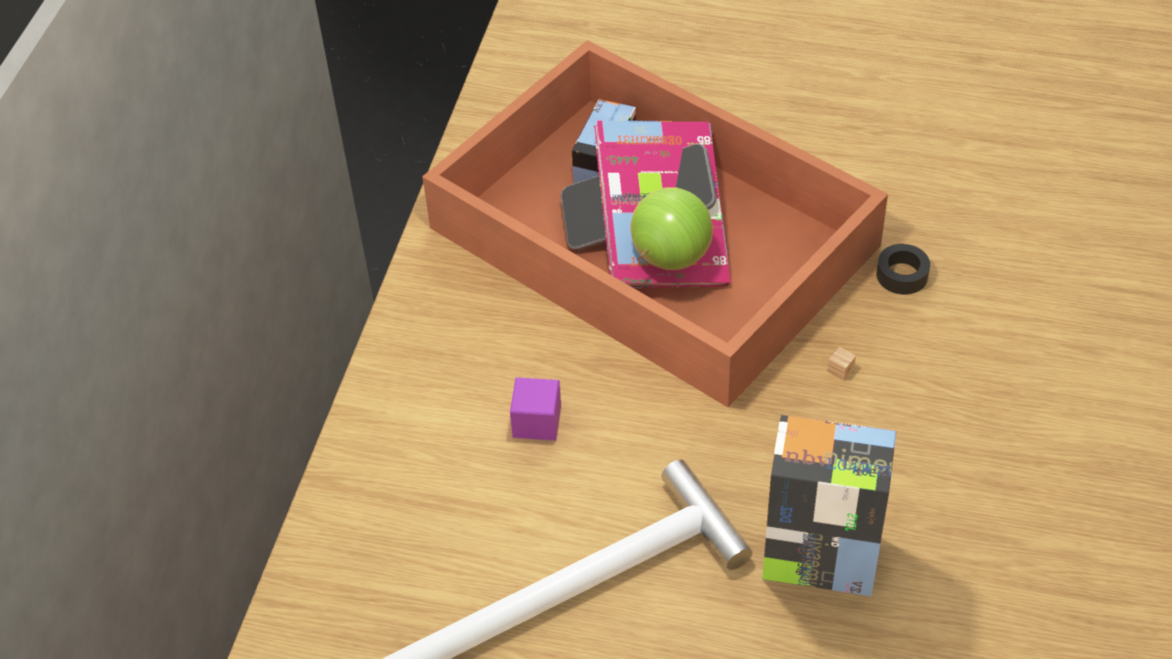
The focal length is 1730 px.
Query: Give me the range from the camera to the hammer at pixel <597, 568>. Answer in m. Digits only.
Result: 1.48
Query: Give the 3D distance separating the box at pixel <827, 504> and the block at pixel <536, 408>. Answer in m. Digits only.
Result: 0.31
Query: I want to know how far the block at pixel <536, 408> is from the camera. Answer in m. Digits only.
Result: 1.57
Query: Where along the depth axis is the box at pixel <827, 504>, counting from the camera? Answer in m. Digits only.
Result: 1.39
